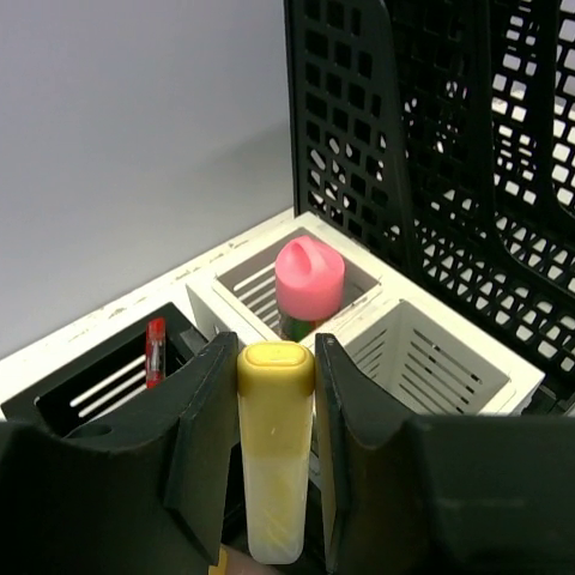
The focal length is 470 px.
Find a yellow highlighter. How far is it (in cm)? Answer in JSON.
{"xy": [272, 479], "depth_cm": 15.4}
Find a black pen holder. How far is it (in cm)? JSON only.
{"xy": [104, 389], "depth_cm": 27.3}
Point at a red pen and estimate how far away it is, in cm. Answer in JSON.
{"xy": [156, 347], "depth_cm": 26.3}
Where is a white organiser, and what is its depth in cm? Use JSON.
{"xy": [434, 359], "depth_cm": 28.9}
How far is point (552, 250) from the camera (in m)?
0.435
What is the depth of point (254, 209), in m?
0.515
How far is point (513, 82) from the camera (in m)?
0.393
